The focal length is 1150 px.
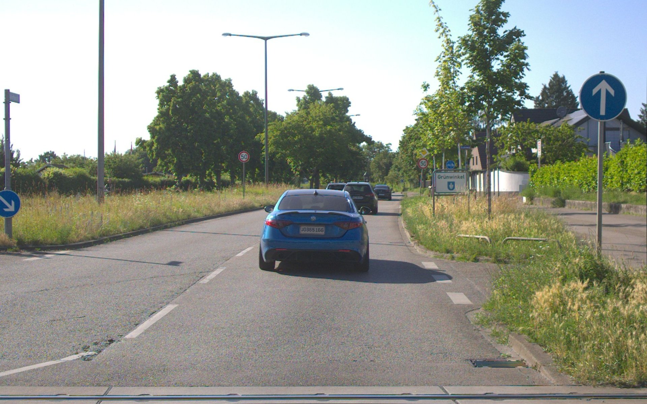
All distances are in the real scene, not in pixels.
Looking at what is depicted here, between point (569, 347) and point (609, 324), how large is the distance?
58 centimetres

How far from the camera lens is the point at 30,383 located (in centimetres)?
913

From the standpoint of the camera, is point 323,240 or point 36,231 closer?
point 323,240

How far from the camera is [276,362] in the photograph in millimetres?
10201

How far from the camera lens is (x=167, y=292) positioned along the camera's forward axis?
636 inches

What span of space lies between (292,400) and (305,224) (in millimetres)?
9965

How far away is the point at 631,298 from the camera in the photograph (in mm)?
12932

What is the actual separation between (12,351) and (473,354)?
4337 millimetres

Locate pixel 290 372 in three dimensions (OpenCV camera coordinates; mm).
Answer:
(-258, 1470, 9756)

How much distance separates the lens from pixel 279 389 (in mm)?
8883

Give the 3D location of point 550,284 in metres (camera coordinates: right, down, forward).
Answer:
(2.40, 0.90, 12.08)

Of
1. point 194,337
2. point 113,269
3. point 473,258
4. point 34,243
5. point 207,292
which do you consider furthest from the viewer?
point 34,243

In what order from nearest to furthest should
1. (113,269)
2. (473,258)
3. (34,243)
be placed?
1. (113,269)
2. (473,258)
3. (34,243)

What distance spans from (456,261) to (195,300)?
932 centimetres

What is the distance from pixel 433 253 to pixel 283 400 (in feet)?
54.9

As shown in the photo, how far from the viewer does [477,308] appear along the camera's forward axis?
15039mm

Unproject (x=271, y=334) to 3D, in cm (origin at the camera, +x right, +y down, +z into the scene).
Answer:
(-52, 142, 1213)

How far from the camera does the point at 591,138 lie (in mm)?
78779

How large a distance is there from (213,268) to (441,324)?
756cm

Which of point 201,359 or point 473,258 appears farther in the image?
point 473,258

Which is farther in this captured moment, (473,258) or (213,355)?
(473,258)

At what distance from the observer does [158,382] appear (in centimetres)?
925

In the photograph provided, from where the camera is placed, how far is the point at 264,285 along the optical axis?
1766 centimetres
